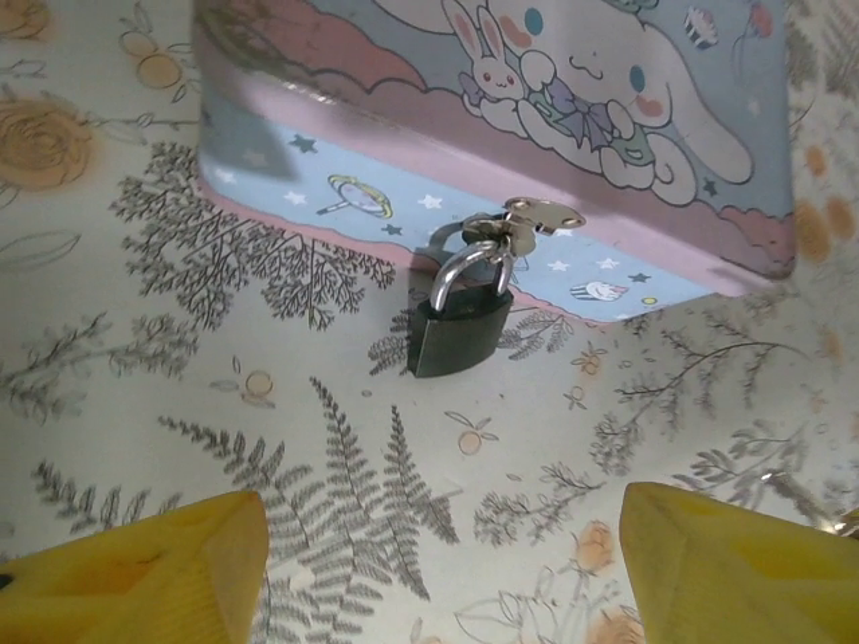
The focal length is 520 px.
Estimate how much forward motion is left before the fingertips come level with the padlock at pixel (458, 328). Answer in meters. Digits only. 0.073
